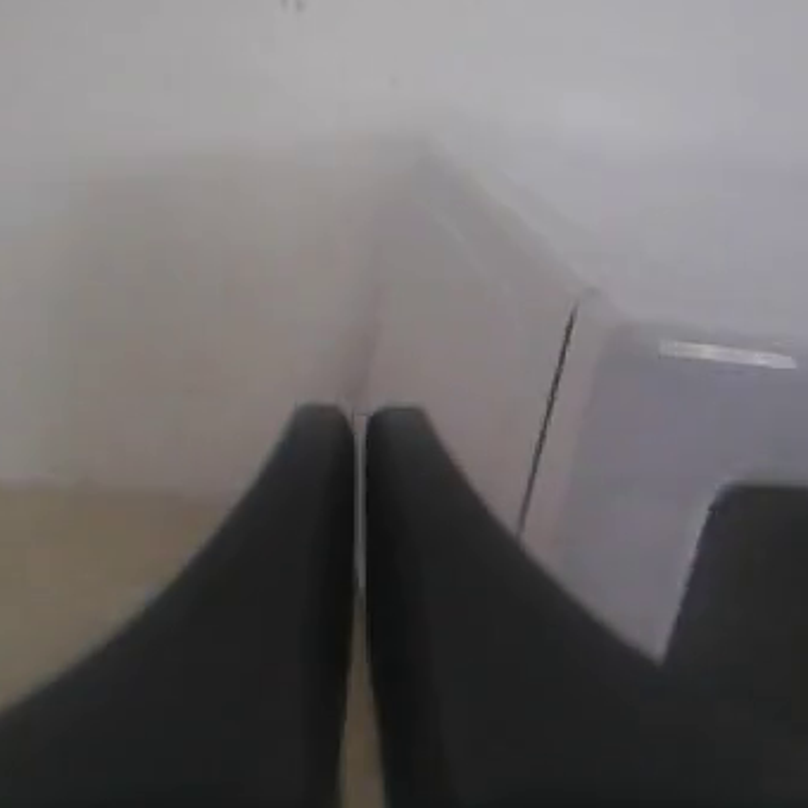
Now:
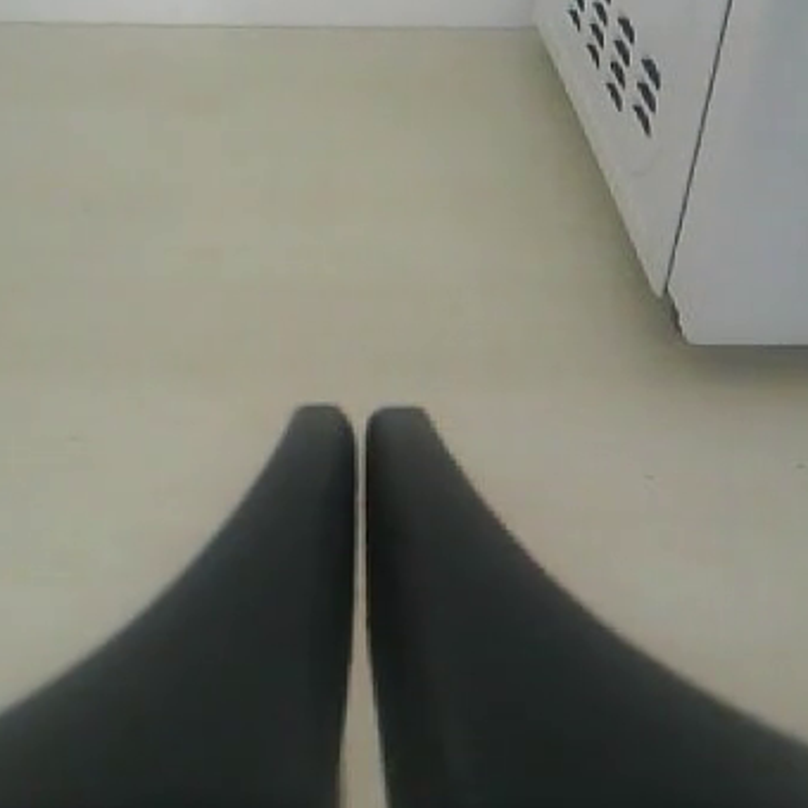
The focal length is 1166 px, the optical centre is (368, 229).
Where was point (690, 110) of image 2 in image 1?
hidden
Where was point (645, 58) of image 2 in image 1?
hidden
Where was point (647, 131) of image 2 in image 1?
hidden
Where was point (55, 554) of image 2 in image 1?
out of view
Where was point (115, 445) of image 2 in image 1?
out of view
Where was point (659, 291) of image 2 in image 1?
out of view
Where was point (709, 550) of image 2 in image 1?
out of view
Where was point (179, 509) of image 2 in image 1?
out of view
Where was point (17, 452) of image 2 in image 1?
out of view
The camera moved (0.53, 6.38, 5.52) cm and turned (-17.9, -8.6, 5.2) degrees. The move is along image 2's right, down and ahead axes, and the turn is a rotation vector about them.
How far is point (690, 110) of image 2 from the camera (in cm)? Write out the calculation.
Match in image 1: hidden, so can't triangulate
Depth ≈ 39.4 cm
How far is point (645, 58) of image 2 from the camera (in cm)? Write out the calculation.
Match in image 1: hidden, so can't triangulate
Depth ≈ 44.6 cm
